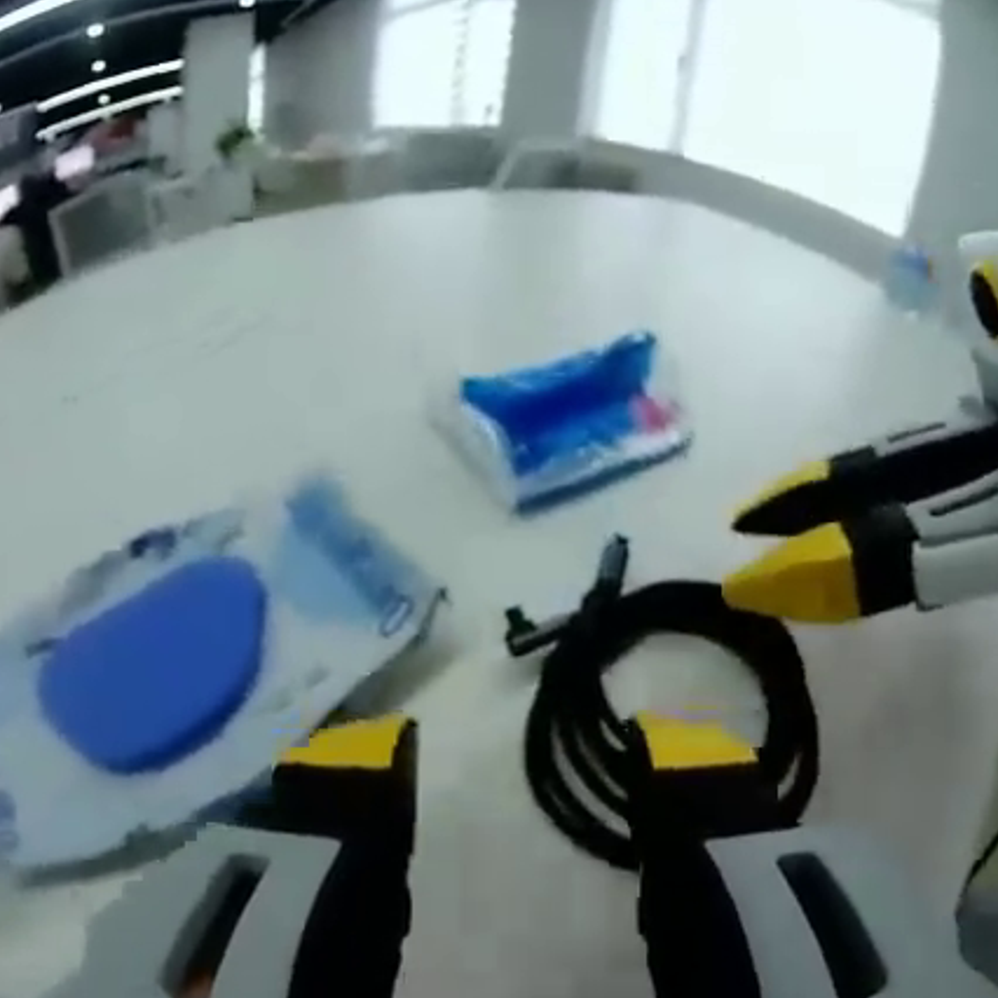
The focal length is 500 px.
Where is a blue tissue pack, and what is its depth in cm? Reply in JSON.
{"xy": [551, 429], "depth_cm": 25.3}
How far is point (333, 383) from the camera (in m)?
0.30
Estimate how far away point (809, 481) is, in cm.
16.7
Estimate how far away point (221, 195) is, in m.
2.02
